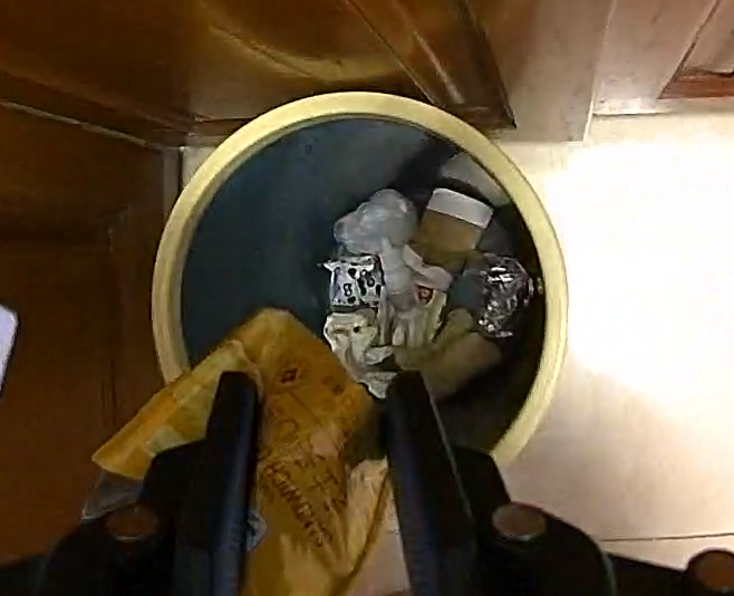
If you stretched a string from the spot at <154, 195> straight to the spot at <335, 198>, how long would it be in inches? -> Approx. 6.6 in
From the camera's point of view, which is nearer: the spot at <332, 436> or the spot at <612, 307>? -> The spot at <332, 436>
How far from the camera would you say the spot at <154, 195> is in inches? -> Approx. 22.6 in
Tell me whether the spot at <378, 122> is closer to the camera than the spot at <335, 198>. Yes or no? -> Yes
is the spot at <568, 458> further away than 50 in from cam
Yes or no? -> No
